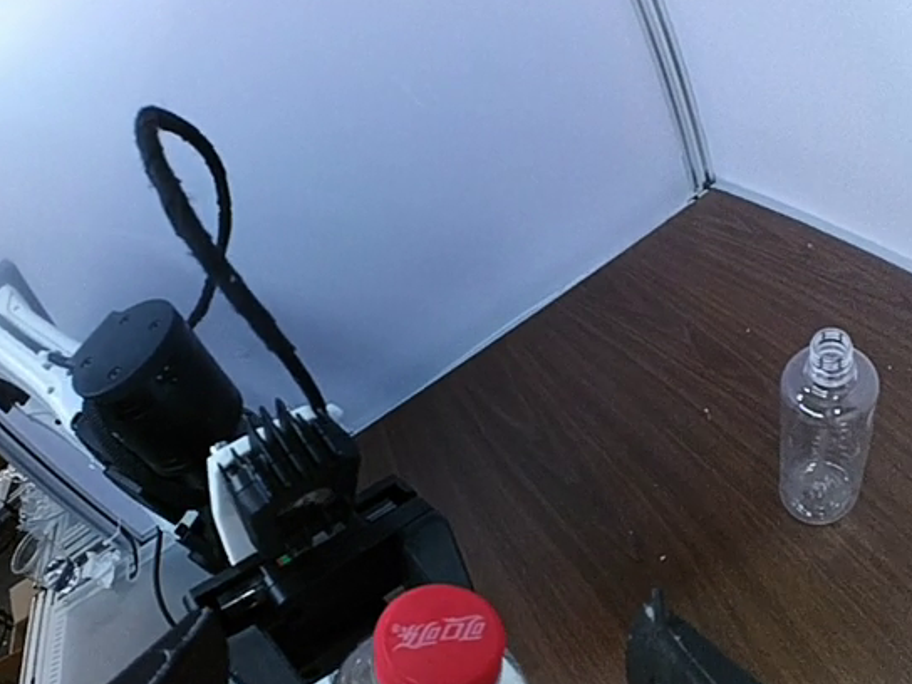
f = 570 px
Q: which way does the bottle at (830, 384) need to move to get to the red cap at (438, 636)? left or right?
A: left
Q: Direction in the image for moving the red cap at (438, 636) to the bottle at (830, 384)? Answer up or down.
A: up
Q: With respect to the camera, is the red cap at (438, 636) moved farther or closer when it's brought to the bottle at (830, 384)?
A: farther
